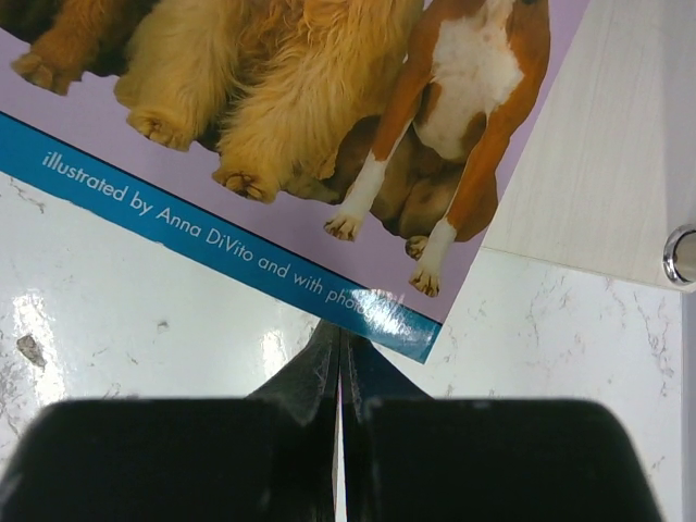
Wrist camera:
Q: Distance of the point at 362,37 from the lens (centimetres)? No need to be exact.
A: Roughly 11 centimetres.
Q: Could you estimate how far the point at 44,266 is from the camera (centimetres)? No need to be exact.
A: It's about 18 centimetres away.
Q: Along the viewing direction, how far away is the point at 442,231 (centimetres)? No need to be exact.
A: It's roughly 11 centimetres from the lens.
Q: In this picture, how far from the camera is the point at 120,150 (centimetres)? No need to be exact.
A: The camera is 10 centimetres from the point at 120,150.
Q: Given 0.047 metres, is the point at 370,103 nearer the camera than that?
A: nope
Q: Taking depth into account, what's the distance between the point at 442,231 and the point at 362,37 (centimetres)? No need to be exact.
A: I'd say 5 centimetres.
